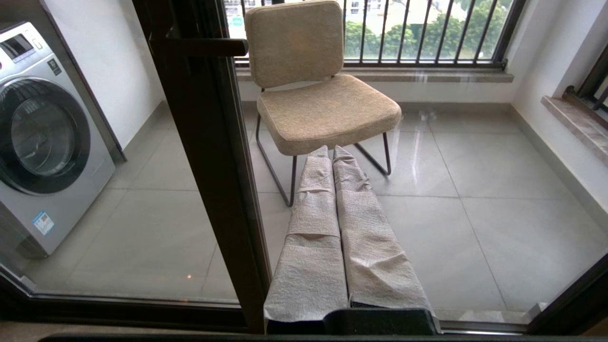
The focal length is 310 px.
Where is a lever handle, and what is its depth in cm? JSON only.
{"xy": [199, 47], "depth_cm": 34.4}
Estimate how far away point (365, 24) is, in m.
1.823
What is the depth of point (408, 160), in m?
1.686
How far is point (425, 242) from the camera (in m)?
1.294
